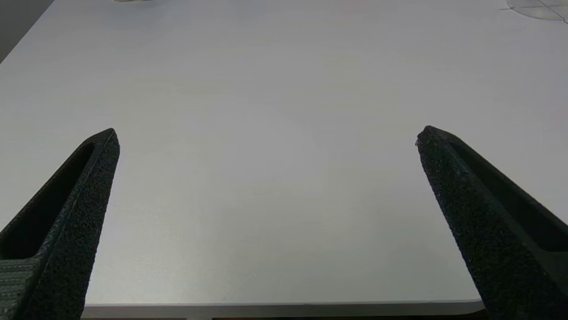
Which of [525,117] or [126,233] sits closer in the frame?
[126,233]

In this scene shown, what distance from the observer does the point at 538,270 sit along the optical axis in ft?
0.25

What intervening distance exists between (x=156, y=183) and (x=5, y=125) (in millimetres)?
173

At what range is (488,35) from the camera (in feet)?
1.38

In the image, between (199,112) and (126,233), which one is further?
(199,112)

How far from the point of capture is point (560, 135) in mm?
319

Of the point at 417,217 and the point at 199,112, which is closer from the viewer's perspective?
the point at 417,217

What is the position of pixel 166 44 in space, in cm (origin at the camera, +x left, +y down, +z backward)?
(13.2, -12.9, -41.0)

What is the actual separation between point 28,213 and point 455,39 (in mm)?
429

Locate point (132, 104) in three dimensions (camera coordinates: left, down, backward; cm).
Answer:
(14.2, -5.1, -34.2)

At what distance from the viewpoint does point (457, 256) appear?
242mm

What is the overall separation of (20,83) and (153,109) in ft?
0.53

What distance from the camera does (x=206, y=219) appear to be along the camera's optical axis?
0.26 meters

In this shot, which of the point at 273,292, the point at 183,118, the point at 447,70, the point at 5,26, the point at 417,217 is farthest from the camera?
the point at 5,26

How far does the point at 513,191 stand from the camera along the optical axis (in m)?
0.09

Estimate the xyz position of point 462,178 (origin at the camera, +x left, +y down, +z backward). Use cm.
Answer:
(-4.5, 0.5, -10.1)

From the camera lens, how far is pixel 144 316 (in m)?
0.22

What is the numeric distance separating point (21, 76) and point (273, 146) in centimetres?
28.9

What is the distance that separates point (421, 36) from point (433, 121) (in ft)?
0.44

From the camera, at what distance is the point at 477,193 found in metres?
0.10

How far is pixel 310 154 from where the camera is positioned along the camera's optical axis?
299 mm

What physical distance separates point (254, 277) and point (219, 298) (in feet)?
0.08

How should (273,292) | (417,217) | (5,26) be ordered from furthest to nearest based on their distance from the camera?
1. (5,26)
2. (417,217)
3. (273,292)
